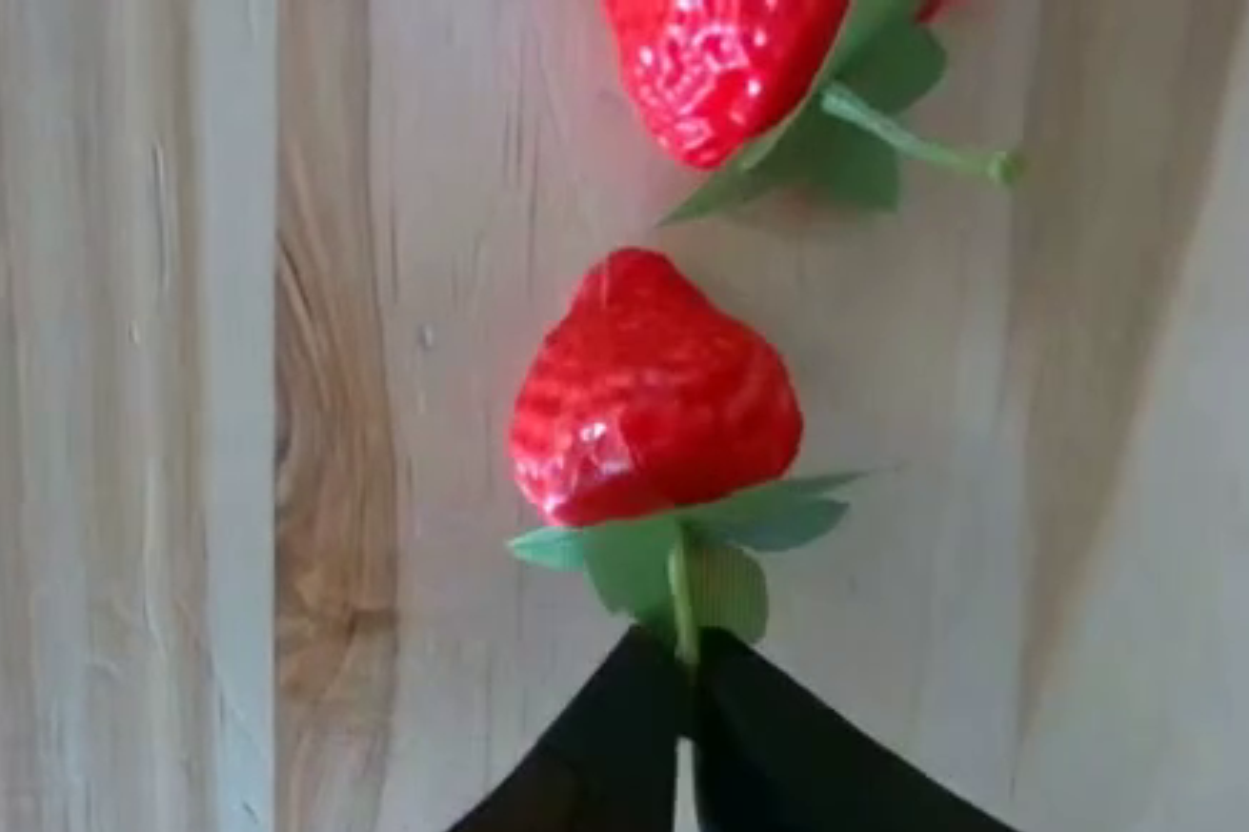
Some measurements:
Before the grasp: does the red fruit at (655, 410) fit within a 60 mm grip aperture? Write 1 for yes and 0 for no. 1
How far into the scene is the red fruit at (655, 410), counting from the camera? 98 mm
